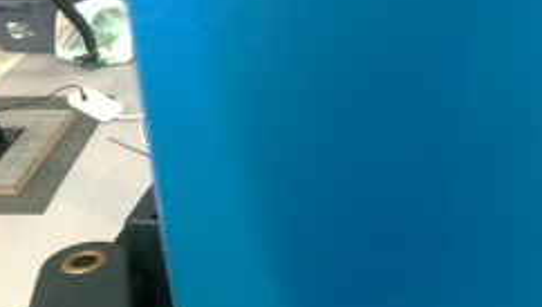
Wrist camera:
Straight-line distance, point x=66, y=133 to the blue bottle at x=437, y=144? Say it as you would aloud.
Answer: six feet
Straight-line distance, point x=97, y=52 to point x=52, y=5? Say it as you would aloud.
Answer: one foot
Straight-line distance, point x=75, y=287 to point x=23, y=54? Say it as you would aloud.
Answer: nine feet
